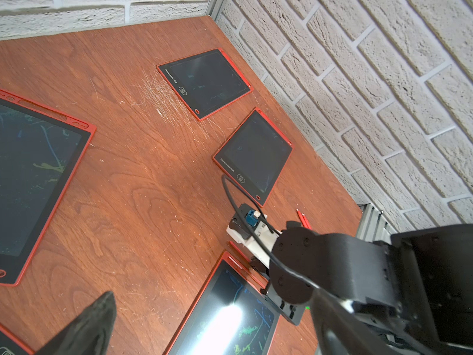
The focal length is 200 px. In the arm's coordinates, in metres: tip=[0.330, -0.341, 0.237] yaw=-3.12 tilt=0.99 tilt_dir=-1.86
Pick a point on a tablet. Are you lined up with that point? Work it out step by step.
Tablet: at (11, 145)
Going straight down, the gripper lands at: (150, 289)
Error right in the picture ≈ -0.202 m
Error up in the picture ≈ 0.161 m
Picture right, in the arm's axes = (cos(yaw), sin(yaw)) = (cos(-3.12), sin(-3.12)) = (-1.000, -0.022)
Picture up, in the arm's axes = (-sin(yaw), cos(yaw)) = (0.022, -1.000)
Move = error right × picture right + error up × picture up = -0.202 × (-1.000, -0.022) + 0.161 × (0.022, -1.000) = (0.206, -0.157) m
Target = tip + move = (0.330, -0.341) + (0.206, -0.157) = (0.536, -0.498) m
Length of the move = √(0.206² + (-0.157)²) = 0.259 m
Lined up (within 0.02 m)? 0.259 ≥ 0.02, so no
